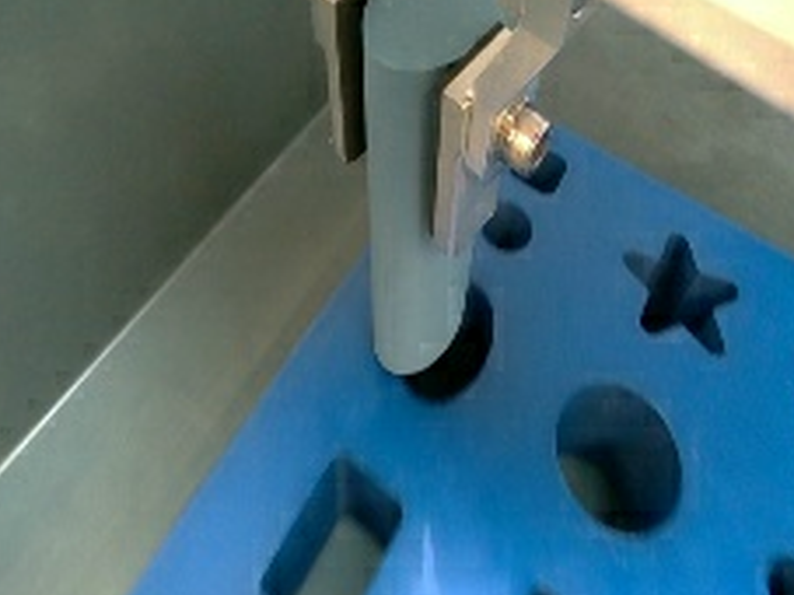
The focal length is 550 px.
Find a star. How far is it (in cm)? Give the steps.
Location: (680, 295)
Opposite edges: (630, 272), (726, 304)
Size in pixels = √((726 − 630)² + (304 − 272)²) = 101 px
Physical size ≈ 4.0 cm
Distance = focal length × physical size ÷ size in pixels = 550 × 4.0 ÷ 101 = 21.8 cm
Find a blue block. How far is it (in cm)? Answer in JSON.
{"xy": [687, 589], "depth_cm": 16.6}
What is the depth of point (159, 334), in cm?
26.1
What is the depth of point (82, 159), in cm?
22.8
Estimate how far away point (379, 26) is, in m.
0.12
